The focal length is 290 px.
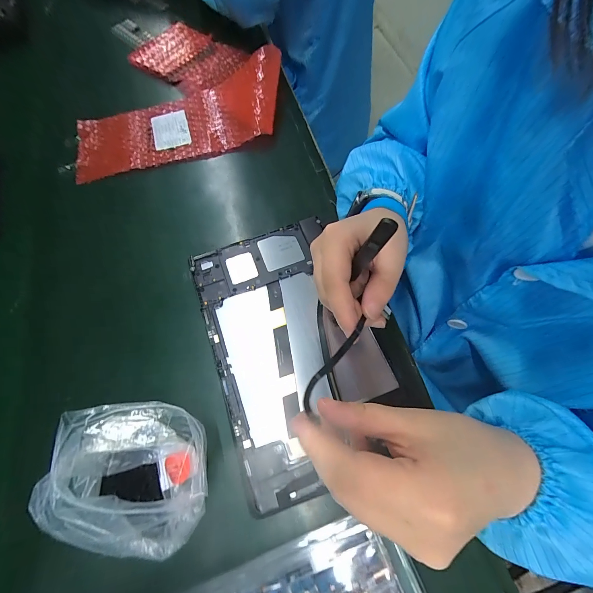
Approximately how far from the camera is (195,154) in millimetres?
401

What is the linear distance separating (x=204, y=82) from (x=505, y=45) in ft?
1.367

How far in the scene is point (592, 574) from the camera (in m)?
0.156

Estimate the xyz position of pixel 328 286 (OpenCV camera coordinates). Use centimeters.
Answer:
(2.1, -0.6, 18.9)

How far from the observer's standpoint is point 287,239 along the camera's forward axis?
31.6cm

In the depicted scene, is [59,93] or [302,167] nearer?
[302,167]

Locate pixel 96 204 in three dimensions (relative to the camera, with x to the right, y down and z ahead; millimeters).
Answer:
(-262, -120, 380)

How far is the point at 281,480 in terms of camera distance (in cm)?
23.0

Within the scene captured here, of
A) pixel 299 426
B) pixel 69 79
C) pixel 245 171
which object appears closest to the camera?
pixel 299 426

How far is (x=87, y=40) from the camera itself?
0.540m

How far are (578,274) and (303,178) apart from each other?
12.00 inches

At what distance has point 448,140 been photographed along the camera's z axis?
0.225 meters

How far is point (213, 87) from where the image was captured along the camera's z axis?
1.449 feet

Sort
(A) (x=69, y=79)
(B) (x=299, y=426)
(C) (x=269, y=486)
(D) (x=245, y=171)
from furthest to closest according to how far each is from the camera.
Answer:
(A) (x=69, y=79)
(D) (x=245, y=171)
(C) (x=269, y=486)
(B) (x=299, y=426)

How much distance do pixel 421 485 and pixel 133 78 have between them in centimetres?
83.4

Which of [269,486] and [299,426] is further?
[269,486]

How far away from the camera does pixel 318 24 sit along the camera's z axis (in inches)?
21.60

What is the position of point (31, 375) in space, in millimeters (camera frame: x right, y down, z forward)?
(-407, 122, 447)

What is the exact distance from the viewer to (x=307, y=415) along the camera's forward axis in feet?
0.511

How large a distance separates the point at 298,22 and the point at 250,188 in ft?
1.255

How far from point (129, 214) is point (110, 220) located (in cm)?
2.9

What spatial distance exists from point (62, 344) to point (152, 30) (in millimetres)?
604

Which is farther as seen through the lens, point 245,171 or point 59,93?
point 59,93
